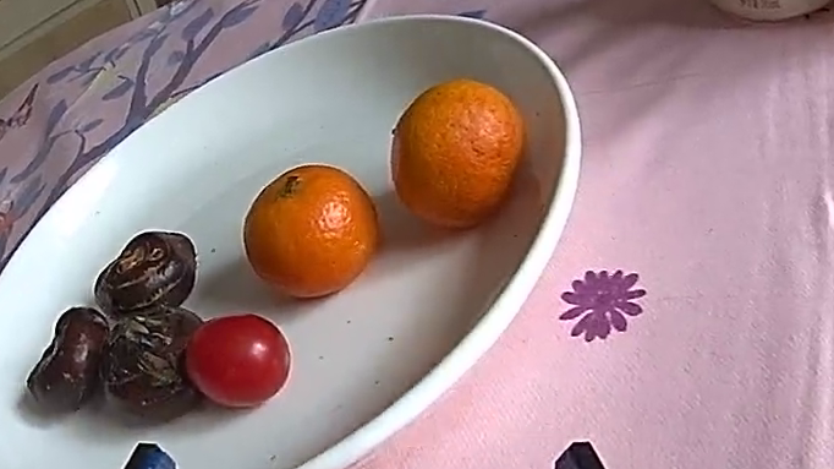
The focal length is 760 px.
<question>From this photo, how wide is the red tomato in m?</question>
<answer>Roughly 0.033m.</answer>
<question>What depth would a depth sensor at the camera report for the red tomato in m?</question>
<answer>0.223m from the camera.</answer>
